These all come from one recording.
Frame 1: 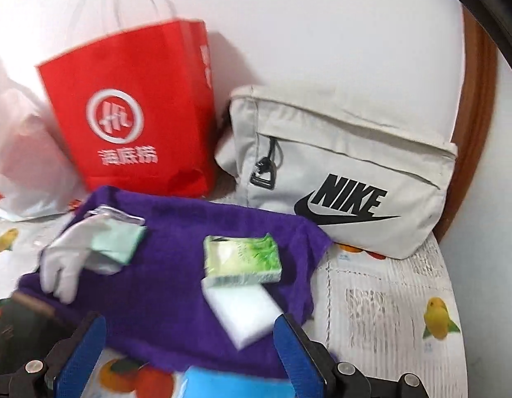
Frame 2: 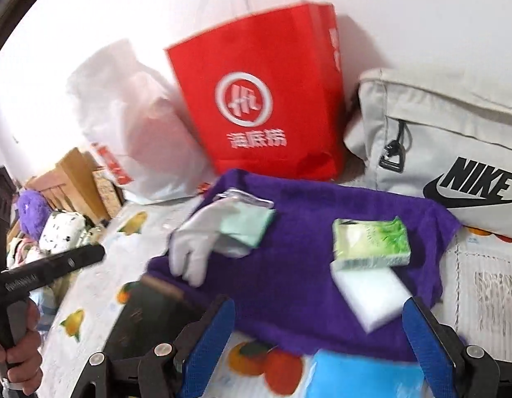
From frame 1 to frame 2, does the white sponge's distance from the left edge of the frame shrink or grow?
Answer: Grow.
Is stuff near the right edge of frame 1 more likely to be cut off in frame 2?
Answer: Yes.
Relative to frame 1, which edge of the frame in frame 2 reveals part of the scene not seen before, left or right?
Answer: Left.
